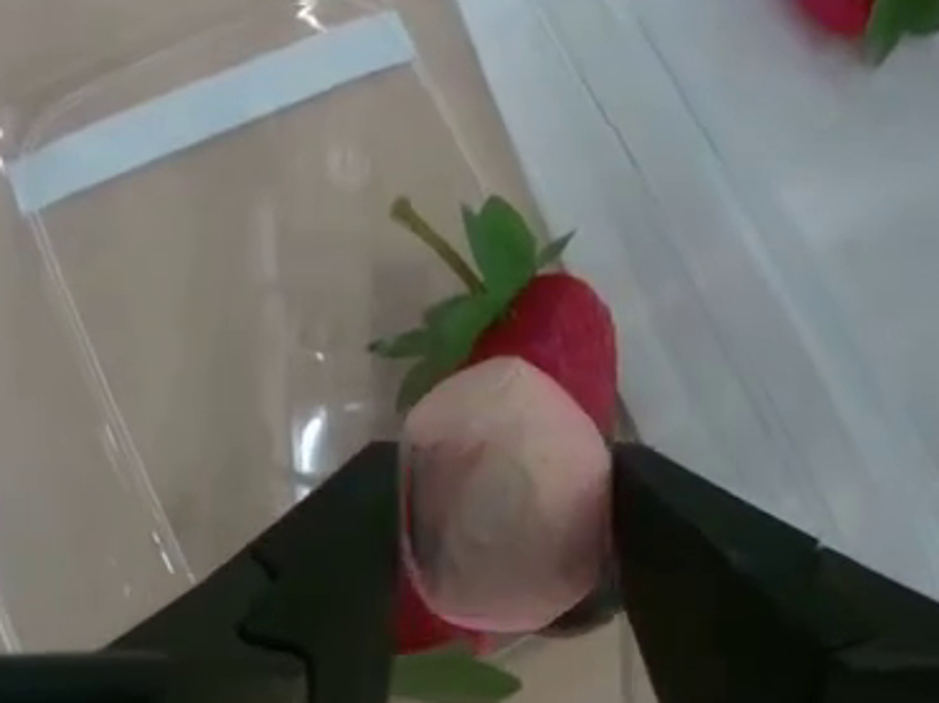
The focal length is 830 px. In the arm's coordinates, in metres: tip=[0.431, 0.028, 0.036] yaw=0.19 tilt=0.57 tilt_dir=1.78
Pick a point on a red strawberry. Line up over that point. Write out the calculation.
Red strawberry: pixel (546, 338)
Where the gripper would land: (528, 477)
Offset right in the picture ≈ 0.003 m
Offset up in the picture ≈ 0.021 m
Picture right, in the arm's axes = (cos(yaw), sin(yaw)) = (cos(0.19), sin(0.19)) = (0.982, 0.189)
Picture up, in the arm's axes = (-sin(yaw), cos(yaw)) = (-0.189, 0.982)
Move = offset right × picture right + offset up × picture up = 0.003 × (0.982, 0.189) + 0.021 × (-0.189, 0.982) = (-0.001, 0.021) m
Goal = tip + move = (0.431, 0.028) + (-0.001, 0.021) = (0.430, 0.049) m
Length of the move = √((-0.001)² + 0.021²) = 0.021 m
Lined up before moving (within 0.02 m)? 0.021 ≥ 0.02, so no
